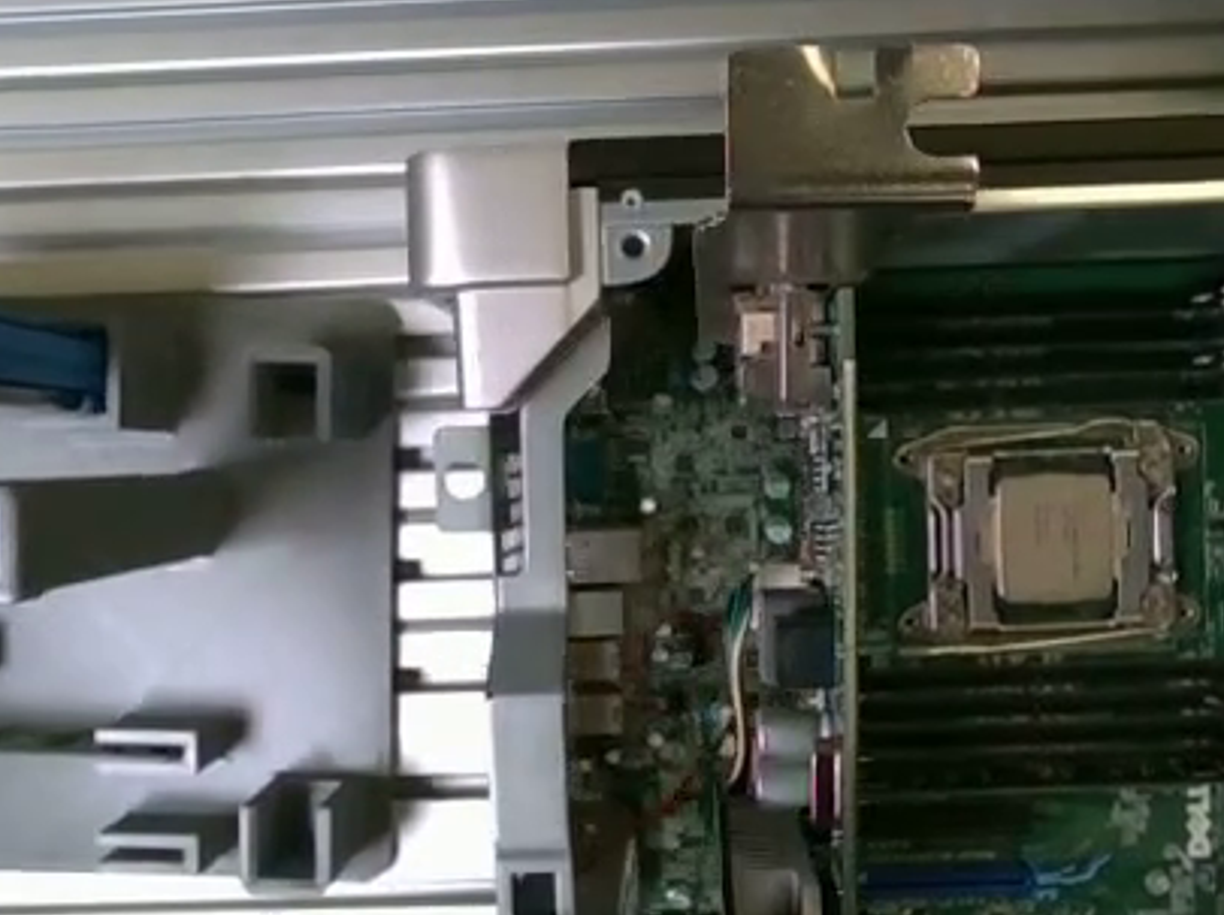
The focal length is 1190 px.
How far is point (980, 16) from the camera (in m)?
0.41
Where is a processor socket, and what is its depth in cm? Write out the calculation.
Location: (1053, 545)
Endpoints: (929, 539), (1170, 530)
Apparent size = √((1170 − 929)² + (539 − 530)²) = 241 px
Physical size ≈ 8.1 cm
Depth = focal length × physical size ÷ apparent size = 1190 × 8.1 ÷ 241 = 40.0 cm
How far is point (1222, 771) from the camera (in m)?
0.39
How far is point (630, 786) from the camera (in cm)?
40.8
